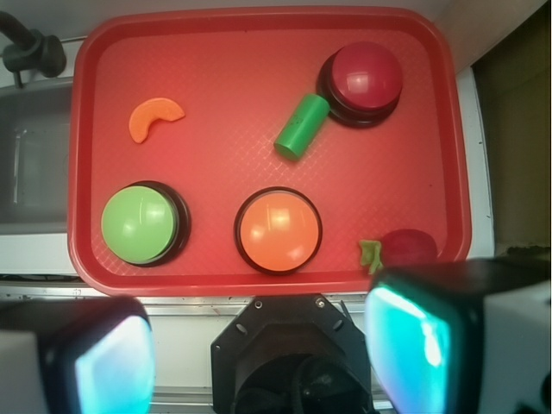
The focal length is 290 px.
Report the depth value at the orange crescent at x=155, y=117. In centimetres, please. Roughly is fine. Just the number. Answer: 30
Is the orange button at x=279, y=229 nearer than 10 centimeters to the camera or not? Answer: No.
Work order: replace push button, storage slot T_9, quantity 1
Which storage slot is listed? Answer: Slot T_9
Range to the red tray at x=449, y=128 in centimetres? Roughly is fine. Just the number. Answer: 30
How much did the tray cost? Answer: Can't tell from the photo
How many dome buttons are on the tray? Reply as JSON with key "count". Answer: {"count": 3}
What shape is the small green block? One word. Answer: Cylinder
